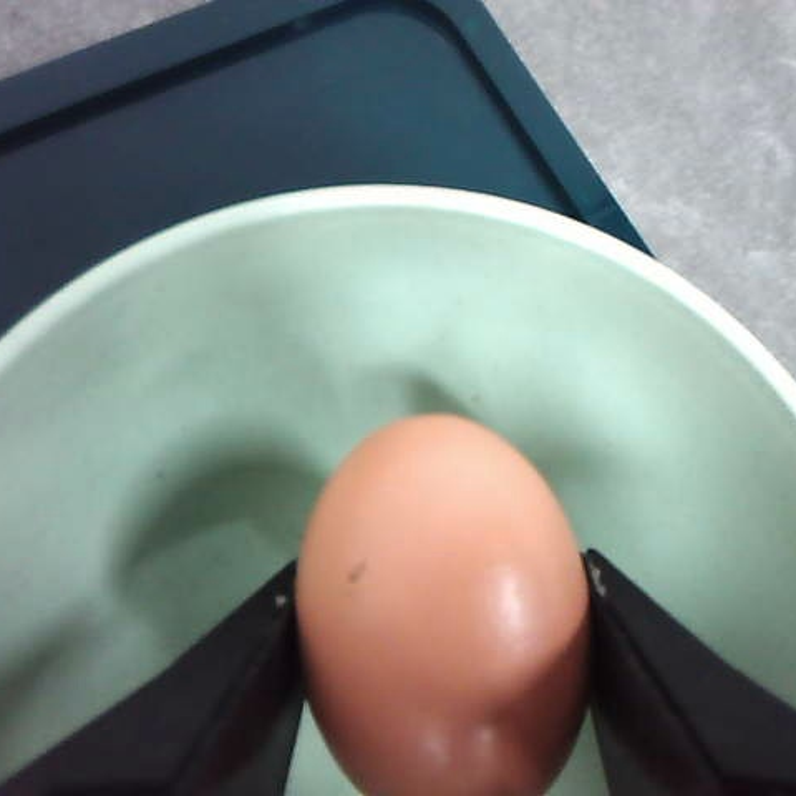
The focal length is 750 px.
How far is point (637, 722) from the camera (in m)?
0.09
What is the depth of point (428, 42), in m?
0.19
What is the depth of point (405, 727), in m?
0.10
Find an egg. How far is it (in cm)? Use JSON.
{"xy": [443, 597], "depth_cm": 9.7}
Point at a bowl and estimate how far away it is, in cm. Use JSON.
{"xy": [126, 463], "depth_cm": 11.9}
